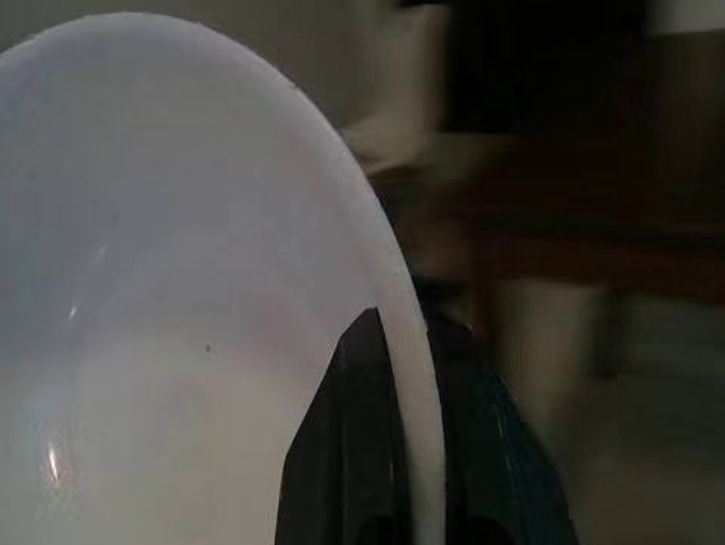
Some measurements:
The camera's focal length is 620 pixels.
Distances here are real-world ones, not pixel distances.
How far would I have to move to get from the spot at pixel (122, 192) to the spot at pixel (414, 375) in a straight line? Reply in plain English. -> The direct distance between the spot at pixel (122, 192) and the spot at pixel (414, 375) works out to 0.085 m.
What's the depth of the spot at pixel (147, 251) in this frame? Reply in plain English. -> In this image, the depth of the spot at pixel (147, 251) is roughly 0.133 m.
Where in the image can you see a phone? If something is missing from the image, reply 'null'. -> null
